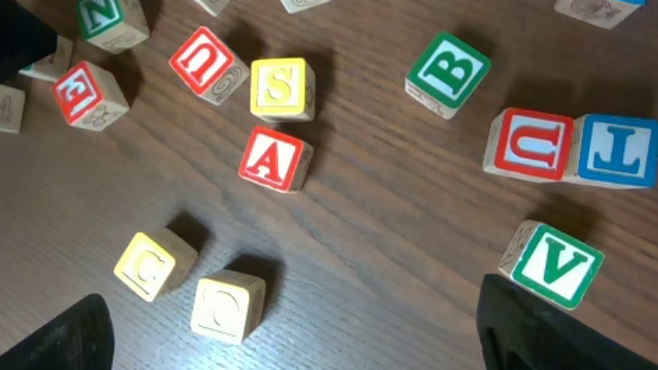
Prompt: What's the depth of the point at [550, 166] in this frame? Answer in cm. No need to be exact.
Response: 22 cm

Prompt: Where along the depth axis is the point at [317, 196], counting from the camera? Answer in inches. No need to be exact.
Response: 10 in

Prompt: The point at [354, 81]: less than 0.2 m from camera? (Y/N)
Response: N

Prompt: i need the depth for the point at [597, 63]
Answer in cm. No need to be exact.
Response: 24 cm

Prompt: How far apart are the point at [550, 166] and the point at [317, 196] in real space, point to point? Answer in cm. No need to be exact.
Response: 12 cm

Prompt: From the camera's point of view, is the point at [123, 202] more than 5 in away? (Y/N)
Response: Y

